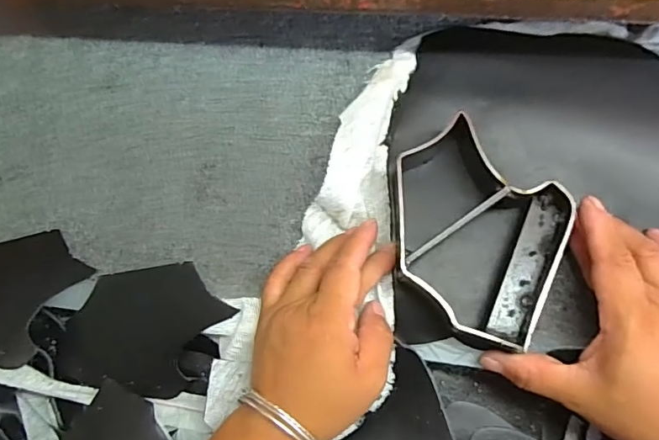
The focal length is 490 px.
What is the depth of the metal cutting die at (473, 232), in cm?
31.9
